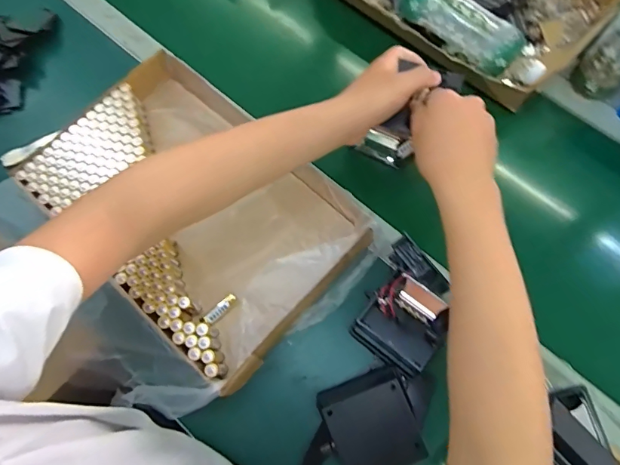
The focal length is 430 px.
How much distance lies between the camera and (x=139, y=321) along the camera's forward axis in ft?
1.538

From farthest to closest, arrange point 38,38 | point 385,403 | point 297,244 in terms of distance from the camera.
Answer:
point 38,38 > point 297,244 > point 385,403

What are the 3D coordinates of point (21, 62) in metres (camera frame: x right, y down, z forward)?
(-0.423, -0.249, 0.635)

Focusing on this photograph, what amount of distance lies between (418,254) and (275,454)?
0.869 ft

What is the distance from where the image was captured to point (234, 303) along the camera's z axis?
1.716 feet

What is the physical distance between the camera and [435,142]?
1.384 feet

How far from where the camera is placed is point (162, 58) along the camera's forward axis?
58.0 centimetres

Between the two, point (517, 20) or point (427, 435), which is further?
point (517, 20)

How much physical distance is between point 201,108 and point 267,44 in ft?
2.088

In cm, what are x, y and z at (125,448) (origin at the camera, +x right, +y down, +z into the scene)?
(-13.7, 16.0, 32.1)

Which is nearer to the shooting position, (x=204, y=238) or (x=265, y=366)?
(x=265, y=366)

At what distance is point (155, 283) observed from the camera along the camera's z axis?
48.8 cm

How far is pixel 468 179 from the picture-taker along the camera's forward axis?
408 millimetres

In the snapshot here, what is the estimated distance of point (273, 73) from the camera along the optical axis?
120.3cm

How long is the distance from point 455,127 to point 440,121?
0.049 feet

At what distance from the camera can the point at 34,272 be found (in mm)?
314

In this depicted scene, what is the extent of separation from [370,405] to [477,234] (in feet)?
0.658

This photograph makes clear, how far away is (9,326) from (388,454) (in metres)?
0.354

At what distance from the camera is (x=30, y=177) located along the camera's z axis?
0.535 m

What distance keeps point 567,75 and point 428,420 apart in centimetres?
51.3

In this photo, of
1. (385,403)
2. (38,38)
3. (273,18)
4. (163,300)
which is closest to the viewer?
(385,403)

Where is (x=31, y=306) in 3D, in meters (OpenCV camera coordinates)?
(-0.193, 0.052, 0.300)

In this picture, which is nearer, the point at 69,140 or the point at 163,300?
the point at 163,300
